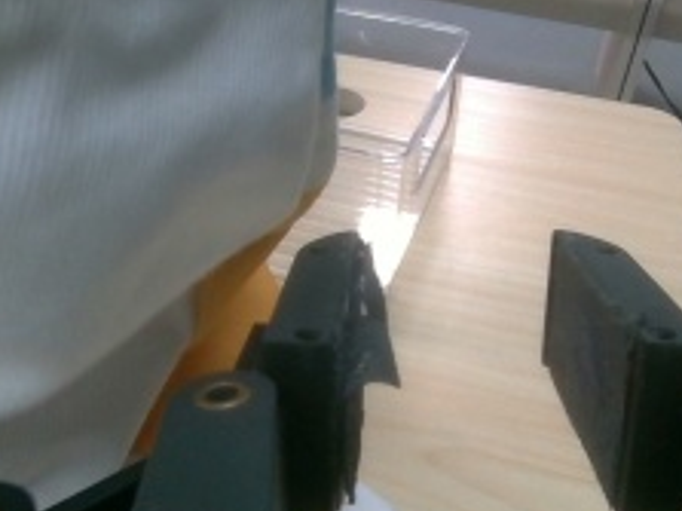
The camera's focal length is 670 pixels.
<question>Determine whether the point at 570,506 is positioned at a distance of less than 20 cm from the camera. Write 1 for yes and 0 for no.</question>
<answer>0</answer>
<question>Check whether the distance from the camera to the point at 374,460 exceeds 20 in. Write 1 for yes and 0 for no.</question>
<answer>0</answer>
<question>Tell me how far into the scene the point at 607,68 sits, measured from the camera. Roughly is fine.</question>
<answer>169 cm.</answer>
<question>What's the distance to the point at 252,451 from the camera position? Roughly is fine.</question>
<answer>6 cm.</answer>
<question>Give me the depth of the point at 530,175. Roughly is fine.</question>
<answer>41 cm.</answer>
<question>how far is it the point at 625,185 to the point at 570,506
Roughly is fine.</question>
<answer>23 cm.</answer>
